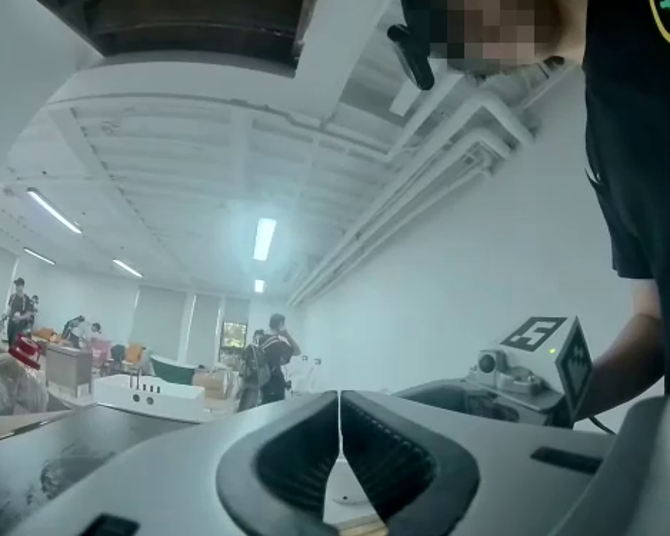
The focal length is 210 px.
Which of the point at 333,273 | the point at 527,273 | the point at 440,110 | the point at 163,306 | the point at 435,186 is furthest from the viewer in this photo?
the point at 163,306

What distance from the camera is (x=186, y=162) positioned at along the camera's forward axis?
5.582 feet

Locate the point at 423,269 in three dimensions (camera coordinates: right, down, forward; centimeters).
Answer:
(78.8, 0.4, 184.2)

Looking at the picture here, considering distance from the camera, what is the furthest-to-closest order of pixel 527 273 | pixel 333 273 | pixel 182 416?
pixel 333 273 > pixel 182 416 > pixel 527 273

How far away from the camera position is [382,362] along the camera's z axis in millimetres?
2146

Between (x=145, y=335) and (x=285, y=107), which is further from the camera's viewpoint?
(x=145, y=335)

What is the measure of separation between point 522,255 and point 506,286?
21.1 centimetres

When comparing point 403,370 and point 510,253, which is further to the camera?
point 403,370

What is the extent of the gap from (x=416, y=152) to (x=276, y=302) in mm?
4169

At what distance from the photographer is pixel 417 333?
1.764 meters

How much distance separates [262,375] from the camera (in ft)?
6.736

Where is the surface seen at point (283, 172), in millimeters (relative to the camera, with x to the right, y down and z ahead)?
(-472, -895, 1909)

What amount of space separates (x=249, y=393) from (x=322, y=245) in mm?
2232

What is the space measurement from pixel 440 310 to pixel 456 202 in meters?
0.881

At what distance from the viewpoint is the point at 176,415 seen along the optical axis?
74.52 inches

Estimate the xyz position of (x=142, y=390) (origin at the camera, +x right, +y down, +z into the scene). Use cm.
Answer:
(-237.6, 144.4, 184.3)

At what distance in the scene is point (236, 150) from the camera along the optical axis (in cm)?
145.1

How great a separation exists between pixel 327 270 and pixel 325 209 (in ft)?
3.632

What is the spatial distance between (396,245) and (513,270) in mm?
1289

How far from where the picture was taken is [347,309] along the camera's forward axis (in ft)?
10.251

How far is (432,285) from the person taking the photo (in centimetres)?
171.9

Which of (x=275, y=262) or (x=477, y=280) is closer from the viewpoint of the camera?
(x=477, y=280)

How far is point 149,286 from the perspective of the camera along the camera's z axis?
160.16 inches
